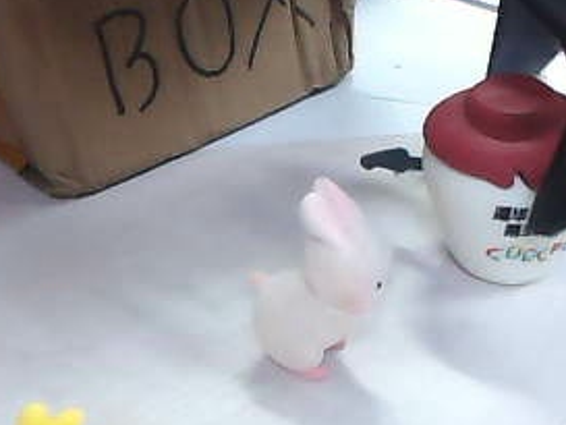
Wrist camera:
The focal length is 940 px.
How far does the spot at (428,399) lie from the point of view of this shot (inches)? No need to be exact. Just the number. 12
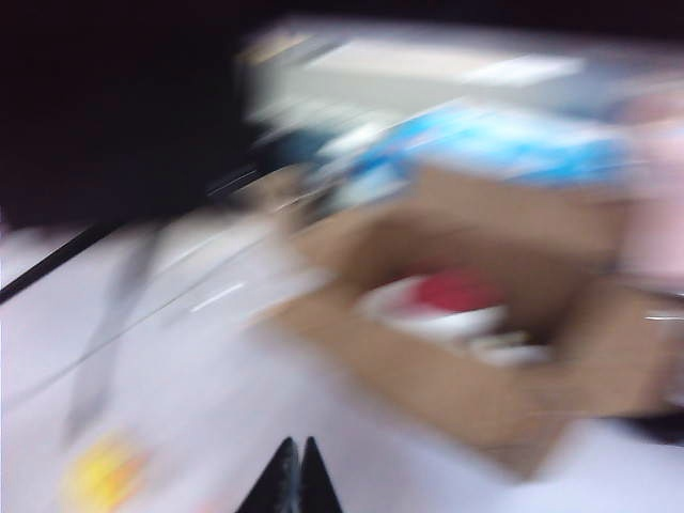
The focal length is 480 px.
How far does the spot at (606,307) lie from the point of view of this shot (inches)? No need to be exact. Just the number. 12
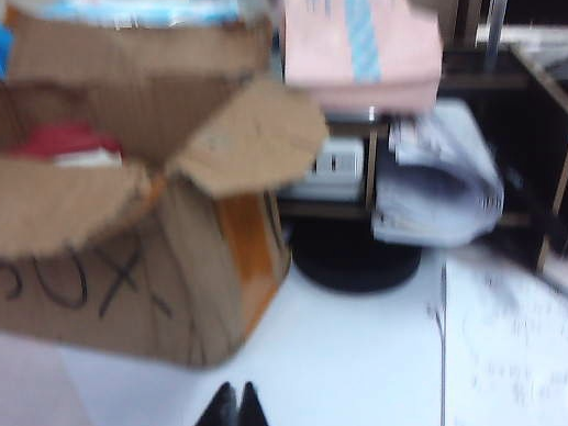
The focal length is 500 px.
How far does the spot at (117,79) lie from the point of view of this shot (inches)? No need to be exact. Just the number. 13
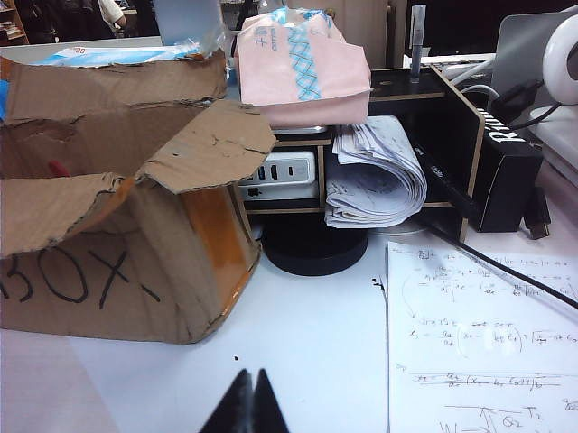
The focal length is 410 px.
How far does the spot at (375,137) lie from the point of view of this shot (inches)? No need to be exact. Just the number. 14
